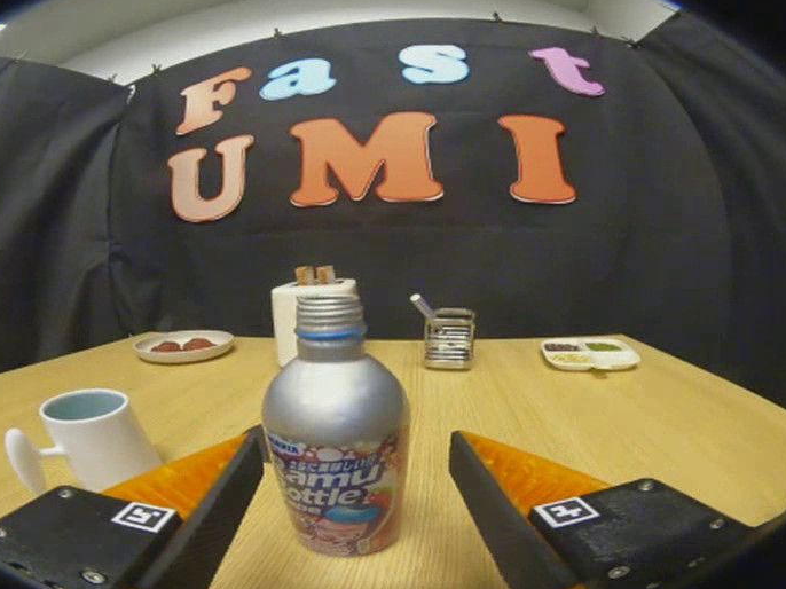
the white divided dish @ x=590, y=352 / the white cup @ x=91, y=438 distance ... 0.740m
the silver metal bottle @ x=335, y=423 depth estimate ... 0.157m
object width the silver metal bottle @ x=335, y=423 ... 0.070m
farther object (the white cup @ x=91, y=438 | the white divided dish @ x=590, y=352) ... The white divided dish
